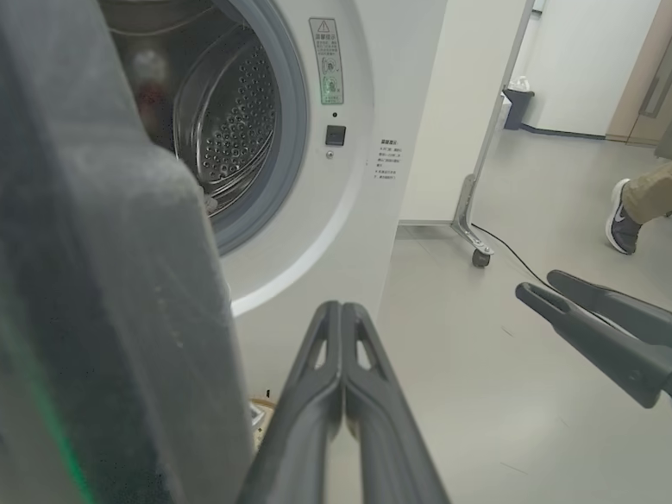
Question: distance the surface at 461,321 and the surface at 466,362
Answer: Roughly 0.147 metres.

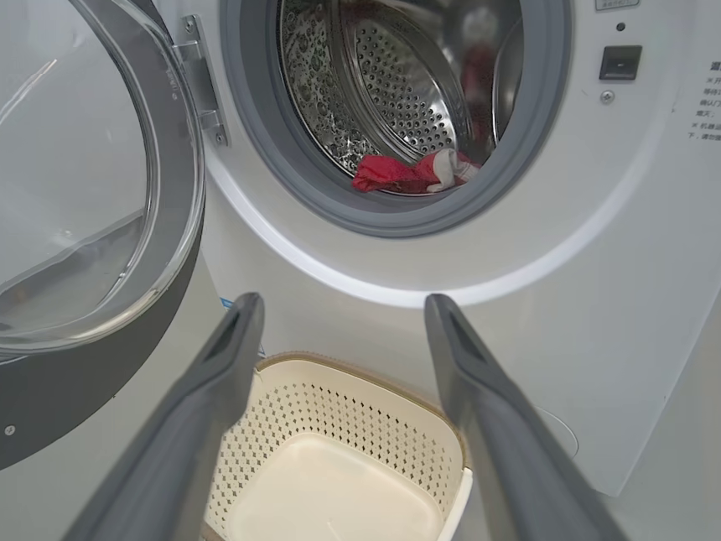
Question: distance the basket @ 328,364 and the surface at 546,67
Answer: Roughly 0.340 metres.

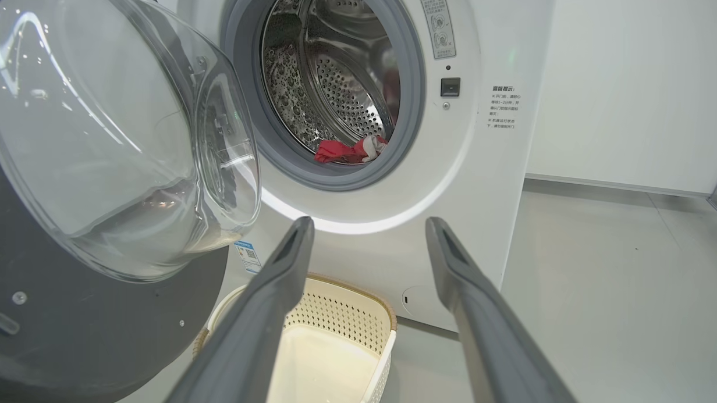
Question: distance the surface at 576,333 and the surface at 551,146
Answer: Roughly 0.546 metres.

